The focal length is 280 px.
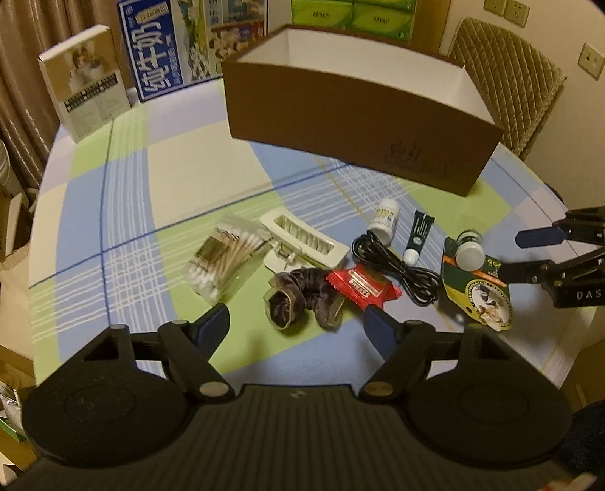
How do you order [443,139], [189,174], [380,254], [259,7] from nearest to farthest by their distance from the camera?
1. [380,254]
2. [443,139]
3. [189,174]
4. [259,7]

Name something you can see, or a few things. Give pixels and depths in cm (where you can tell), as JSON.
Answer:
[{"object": "dark scrunchie", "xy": [303, 298], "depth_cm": 20.4}, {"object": "blue milk carton", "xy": [159, 49], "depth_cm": 38.5}, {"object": "white hair clip", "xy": [303, 242], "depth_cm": 26.5}, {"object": "black cable", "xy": [397, 268]}, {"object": "dark green tube", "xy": [418, 236], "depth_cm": 27.5}, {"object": "white pill bottle", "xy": [384, 221], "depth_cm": 26.9}]

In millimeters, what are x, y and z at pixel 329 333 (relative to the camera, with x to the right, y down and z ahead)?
(28, 80, 229)

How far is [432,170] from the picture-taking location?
0.319 metres

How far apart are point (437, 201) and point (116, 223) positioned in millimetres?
400

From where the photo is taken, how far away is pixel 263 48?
365 millimetres

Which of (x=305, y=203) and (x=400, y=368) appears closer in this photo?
(x=400, y=368)

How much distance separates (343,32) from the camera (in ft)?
1.323

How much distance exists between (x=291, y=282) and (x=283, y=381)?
0.082 m

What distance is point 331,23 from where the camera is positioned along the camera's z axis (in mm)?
479

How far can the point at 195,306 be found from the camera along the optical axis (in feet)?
0.791

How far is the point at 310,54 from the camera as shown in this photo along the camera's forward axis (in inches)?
18.07

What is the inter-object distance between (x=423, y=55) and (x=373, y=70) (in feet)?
0.343

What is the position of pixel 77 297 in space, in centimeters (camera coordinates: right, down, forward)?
(-23.8, 6.3, 23.3)

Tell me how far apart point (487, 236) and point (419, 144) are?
14.4 centimetres

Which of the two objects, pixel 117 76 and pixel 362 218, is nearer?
pixel 362 218

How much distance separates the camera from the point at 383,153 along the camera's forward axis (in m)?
0.326

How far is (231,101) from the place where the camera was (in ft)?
1.072
